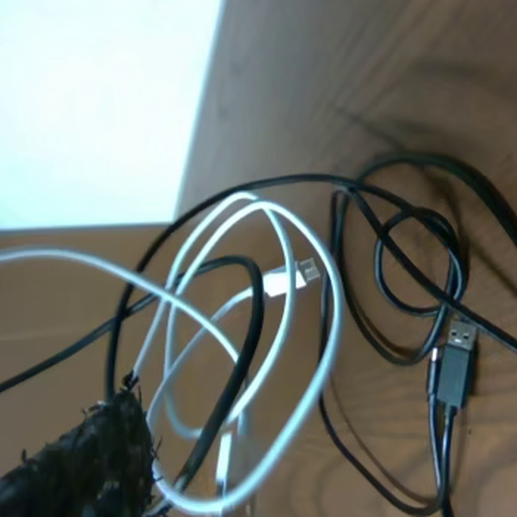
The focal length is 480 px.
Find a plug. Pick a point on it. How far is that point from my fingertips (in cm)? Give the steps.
Where the fingertips would meet: at (324, 425), depth ~ 9.5 cm
Plug: at (455, 374), depth ~ 22.0 cm
Forward = object depth - fingertip depth = 22.0 - 9.5 = 12.5 cm
Right of the fingertips ~ 6.0 cm
Down from the fingertips ~ 2.3 cm
Total distance = sqrt(forward**2 + right**2 + down**2) = sqrt(12.5**2 + 6.0**2 + 2.3**2) = 14.1 cm
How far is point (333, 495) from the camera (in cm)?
36.4
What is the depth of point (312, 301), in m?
0.377
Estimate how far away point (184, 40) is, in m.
0.618
